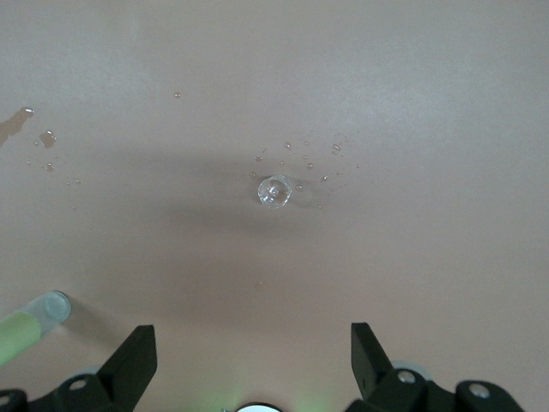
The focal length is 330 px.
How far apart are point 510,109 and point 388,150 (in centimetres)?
19.5

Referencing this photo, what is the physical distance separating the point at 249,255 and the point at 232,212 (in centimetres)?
8.8

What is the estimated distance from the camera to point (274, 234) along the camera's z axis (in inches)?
24.26

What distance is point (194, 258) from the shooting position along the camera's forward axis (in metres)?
0.649

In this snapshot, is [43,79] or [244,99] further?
[43,79]

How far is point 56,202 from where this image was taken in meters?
0.660

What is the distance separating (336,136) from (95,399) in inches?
20.47

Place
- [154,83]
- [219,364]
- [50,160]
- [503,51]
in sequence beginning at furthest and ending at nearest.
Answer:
1. [219,364]
2. [50,160]
3. [154,83]
4. [503,51]

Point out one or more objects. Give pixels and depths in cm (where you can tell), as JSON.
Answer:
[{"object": "glass", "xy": [274, 190]}, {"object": "bottle", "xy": [30, 321], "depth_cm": 62.1}]

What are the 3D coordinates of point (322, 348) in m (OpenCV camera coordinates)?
(0.091, 0.280, 0.659)

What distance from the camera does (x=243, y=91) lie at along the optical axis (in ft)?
1.847

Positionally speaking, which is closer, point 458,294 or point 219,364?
point 458,294

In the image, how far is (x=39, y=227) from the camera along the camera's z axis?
2.225ft

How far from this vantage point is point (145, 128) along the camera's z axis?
1.969 feet

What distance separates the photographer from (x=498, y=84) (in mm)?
512

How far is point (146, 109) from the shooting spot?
592mm

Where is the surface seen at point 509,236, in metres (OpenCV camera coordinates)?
(0.400, 0.050, 0.563)

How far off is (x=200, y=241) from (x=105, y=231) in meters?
0.198
